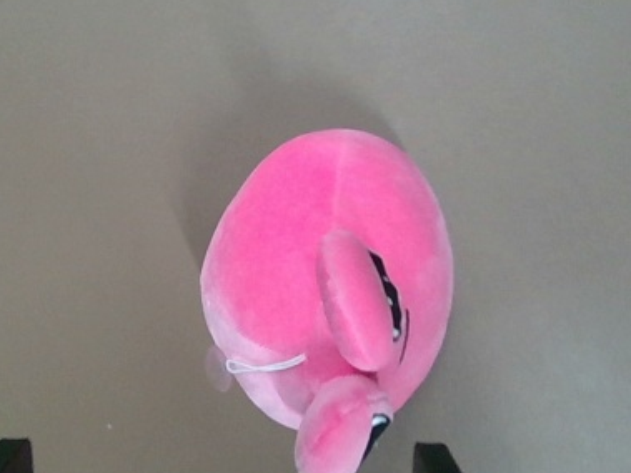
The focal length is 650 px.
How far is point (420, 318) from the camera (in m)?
0.34
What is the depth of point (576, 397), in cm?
41.8
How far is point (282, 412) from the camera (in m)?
0.34
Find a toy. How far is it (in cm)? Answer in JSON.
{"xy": [328, 260], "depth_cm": 27.4}
